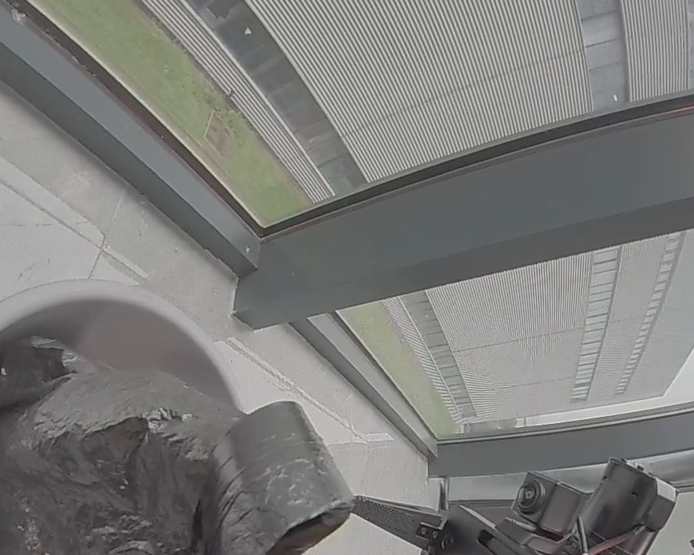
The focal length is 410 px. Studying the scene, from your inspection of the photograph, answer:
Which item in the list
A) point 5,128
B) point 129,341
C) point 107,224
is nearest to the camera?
point 129,341

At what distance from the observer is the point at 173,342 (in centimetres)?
22.2

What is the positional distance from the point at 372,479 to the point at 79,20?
4.001ft

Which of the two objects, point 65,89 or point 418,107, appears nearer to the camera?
point 65,89

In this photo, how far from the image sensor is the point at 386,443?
4.227 ft

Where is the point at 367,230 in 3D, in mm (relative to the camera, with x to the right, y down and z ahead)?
(32, -70, 631)

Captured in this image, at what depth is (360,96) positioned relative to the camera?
554mm

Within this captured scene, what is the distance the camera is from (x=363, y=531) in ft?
3.157

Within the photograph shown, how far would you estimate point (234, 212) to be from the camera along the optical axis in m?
0.660

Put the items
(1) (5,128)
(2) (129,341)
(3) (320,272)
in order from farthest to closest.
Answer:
(3) (320,272)
(1) (5,128)
(2) (129,341)

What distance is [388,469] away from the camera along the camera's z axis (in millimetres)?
1262

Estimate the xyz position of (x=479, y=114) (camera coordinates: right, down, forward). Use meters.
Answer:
(0.191, -0.226, 0.577)

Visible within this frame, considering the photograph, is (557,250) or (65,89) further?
(557,250)

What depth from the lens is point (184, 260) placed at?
0.582m

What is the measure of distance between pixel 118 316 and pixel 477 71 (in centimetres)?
52.7

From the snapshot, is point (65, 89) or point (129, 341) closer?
point (129, 341)

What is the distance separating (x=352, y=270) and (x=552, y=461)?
1.596 m

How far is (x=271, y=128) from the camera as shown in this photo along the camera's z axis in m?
0.574

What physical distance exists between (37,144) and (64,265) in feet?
0.514

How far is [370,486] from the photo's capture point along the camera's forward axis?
3.596 feet

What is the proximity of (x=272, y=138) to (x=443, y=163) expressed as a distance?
0.250 m

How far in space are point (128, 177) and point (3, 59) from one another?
0.223m

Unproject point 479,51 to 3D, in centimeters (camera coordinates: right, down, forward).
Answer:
(17.7, -28.0, 50.2)
